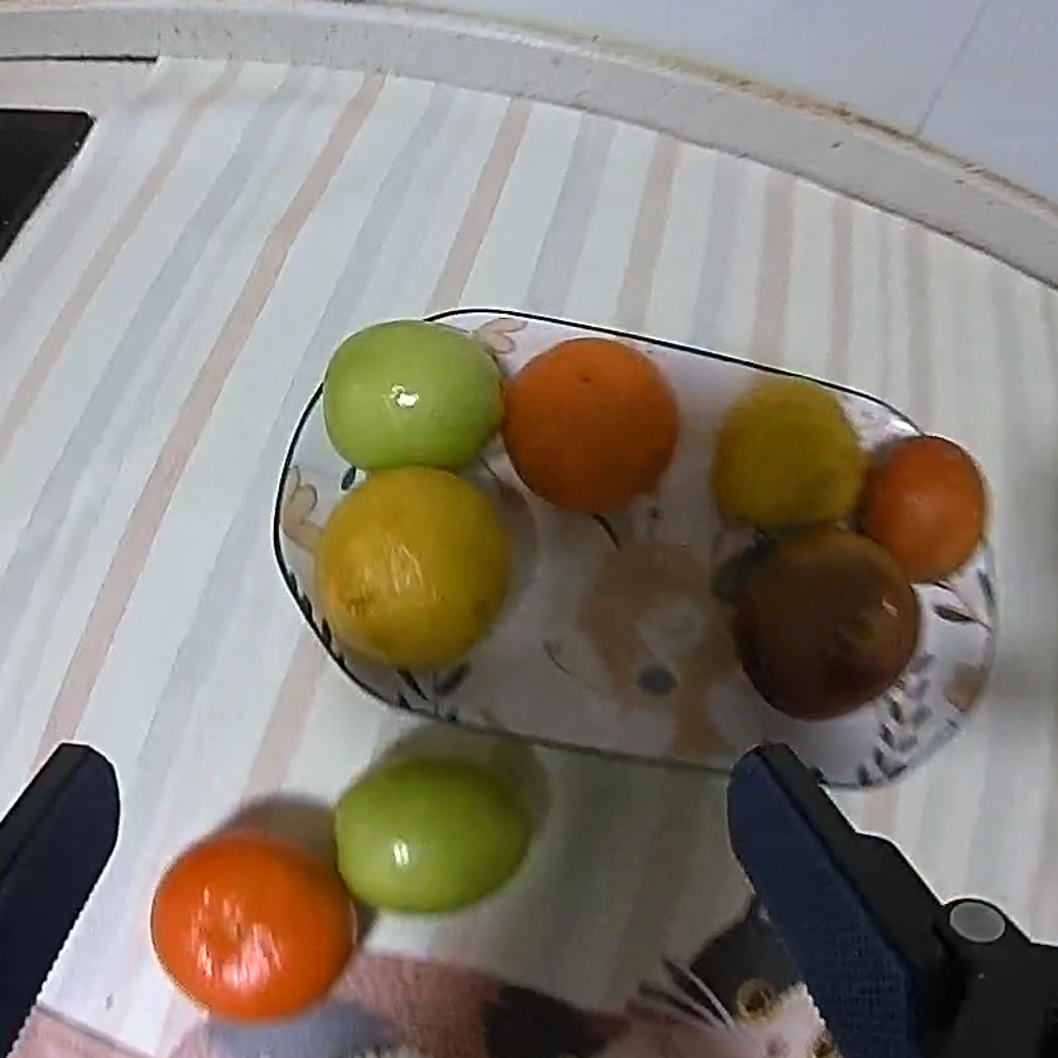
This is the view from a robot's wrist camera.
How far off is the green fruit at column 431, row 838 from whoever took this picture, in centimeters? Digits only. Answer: 22.0
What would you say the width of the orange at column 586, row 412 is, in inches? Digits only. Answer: 2.4
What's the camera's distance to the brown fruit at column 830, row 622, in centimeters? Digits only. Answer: 22.8
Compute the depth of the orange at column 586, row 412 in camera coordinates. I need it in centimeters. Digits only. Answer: 26.4
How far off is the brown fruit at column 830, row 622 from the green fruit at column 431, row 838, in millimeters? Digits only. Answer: 137
